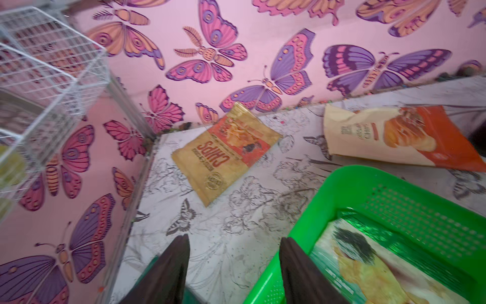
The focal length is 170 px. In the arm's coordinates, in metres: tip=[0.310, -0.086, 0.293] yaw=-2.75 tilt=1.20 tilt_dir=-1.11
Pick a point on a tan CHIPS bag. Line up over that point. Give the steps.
Tan CHIPS bag: at (218, 156)
Spot straight below the gripper: (259, 283)
Error right in the image ≈ -0.097 m
Error up in the image ≈ 0.287 m
Image right, in the arm's axes = (cos(yaw), sin(yaw)) = (cos(-2.75), sin(-2.75)) = (-0.924, -0.382)
Image up, in the arm's axes = (-sin(yaw), cos(yaw)) = (0.382, -0.924)
Move = error right × image right + error up × image up = -0.097 × (-0.924, -0.382) + 0.287 × (0.382, -0.924) = (0.199, -0.228) m
New position = tip + move = (0.310, -0.086) + (0.199, -0.228) = (0.509, -0.314) m
Distance to move = √(0.199² + (-0.228)²) = 0.303 m
Lined up before the move (within 0.02 m)? 0.303 ≥ 0.02, so no
